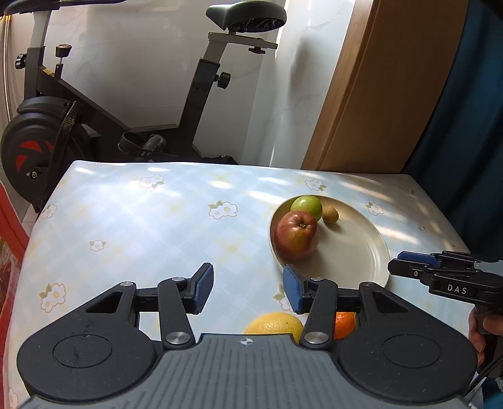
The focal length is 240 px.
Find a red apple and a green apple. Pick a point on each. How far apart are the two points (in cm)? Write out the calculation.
Red apple: pixel (295, 233), depth ≈ 27.4 cm
Green apple: pixel (308, 203), depth ≈ 33.1 cm
Difference in the image plane ≈ 4.8 cm
Depth difference = 33.1 - 27.4 = 5.7 cm
Distance = sqrt(difference in the image plane^2 + depth difference^2) = sqrt(4.8^2 + 5.7^2) = 7.5 cm
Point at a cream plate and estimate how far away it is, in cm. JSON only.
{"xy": [351, 254], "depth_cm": 33.1}
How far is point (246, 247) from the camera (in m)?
0.318
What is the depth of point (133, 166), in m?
0.403
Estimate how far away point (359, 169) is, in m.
0.551
